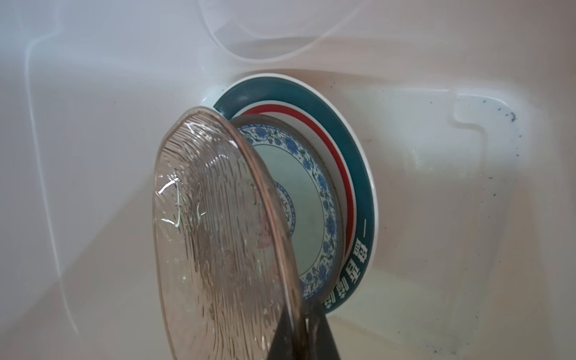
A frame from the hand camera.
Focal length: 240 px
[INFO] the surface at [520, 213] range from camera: 14 cm.
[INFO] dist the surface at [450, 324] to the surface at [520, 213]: 9 cm.
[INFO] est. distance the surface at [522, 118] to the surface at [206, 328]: 23 cm.
